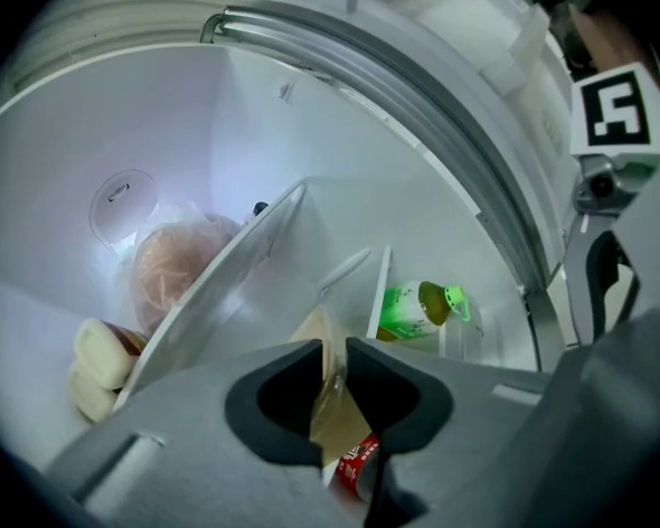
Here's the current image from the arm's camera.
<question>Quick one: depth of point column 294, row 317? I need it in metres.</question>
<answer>The depth is 0.445 m.</answer>
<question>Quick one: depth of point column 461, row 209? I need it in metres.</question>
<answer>The depth is 0.216 m.</answer>
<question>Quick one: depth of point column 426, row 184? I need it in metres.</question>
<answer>The depth is 0.212 m.</answer>
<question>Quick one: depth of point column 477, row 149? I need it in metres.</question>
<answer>The depth is 0.144 m.</answer>
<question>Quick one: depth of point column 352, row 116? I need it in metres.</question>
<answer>The depth is 0.178 m.</answer>
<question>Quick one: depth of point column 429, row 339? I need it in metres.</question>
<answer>The depth is 0.294 m.</answer>
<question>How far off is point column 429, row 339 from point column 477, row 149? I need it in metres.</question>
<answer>Looks like 0.334 m.</answer>
